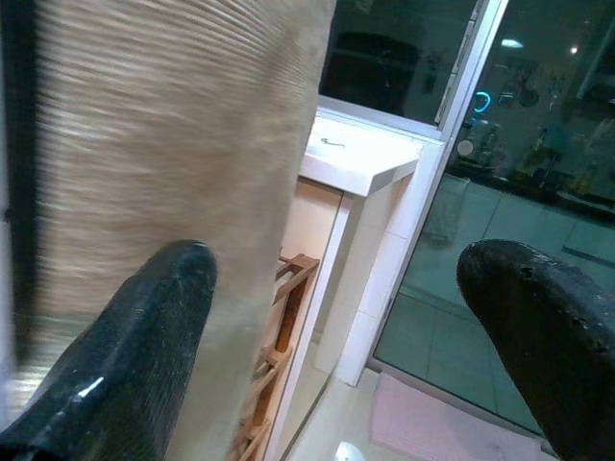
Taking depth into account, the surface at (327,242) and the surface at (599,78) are ninety-one centimetres apart.
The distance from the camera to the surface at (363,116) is one hundred eleven centimetres.
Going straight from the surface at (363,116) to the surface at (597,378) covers one hundred eleven centimetres.
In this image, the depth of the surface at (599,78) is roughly one hundred centimetres.
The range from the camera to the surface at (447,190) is one hundred nineteen centimetres.
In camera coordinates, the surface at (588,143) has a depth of one hundred five centimetres.
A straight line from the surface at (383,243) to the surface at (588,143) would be sixty-two centimetres long.
